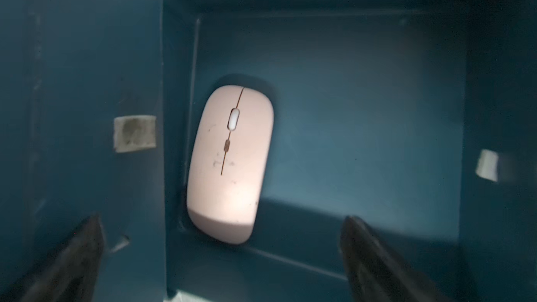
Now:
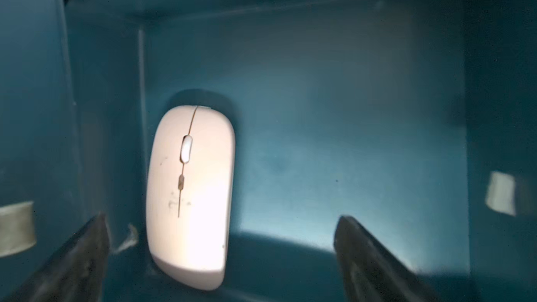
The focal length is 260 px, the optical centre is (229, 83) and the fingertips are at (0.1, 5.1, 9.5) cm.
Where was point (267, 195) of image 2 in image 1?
[294, 167]
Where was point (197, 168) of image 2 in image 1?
[242, 136]
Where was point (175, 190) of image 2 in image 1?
[221, 152]
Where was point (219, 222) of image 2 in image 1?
[253, 184]
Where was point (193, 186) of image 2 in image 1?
[236, 150]
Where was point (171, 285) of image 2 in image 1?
[200, 239]
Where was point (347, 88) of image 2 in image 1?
[369, 85]
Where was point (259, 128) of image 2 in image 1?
[292, 111]
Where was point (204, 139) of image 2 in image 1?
[249, 113]
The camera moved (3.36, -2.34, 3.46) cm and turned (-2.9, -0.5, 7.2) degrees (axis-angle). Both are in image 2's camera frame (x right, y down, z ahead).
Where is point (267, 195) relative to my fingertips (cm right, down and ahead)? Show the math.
In image 1: (294, 167)
Lens distortion: small
Corrected for the turn = (294, 167) rotated by (2.9, 0.5, -7.2) degrees = (305, 144)
Disparity in y = 144 - 195 = -51 px
Pixels from centre = 144 - 83 = 61 px
Depth = (focal length · move down - pixels from centre · move ahead) / disparity = (260 · (-2.34) - 61 · 3.46) / (-51) = (-608.4 - 211.06) / (-51) = -819.46 / (-51) = 16.1 cm
Right of the camera ≈ 2.4 cm
Down from the camera ≈ 6.5 cm
Offset = (right, down, depth) - fingertips = (2.4, 6.5, 16.1) - (0.1, 5.1, 9.5) = (2.3, 1.4, 6.6) cm
Between the fingers? no
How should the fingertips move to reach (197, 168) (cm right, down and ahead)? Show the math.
In image 1: (242, 136)
Lens distortion: small
Corrected for the turn = (242, 136) rotated by (2.9, 0.5, -7.2) degrees = (250, 120)
Disparity in x = 250 - 197 = 53 px
Pixels from centre = 250 - 229 = 21 px
Depth = (focal length · move right - pixels from centre · move ahead) / disparity = (260 · 3.36 - 21 · 3.46) / 53 = (873.6 - 72.66) / 53 = 800.94 / 53 = 15.1 cm
Right of the camera ≈ -1.8 cm
Down from the camera ≈ 4.6 cm
Offset = (right, down, depth) - fingertips = (-1.8, 4.6, 15.1) - (0.1, 5.1, 9.5) = (-1.9, -0.5, 5.6) cm
Between the fingers? no
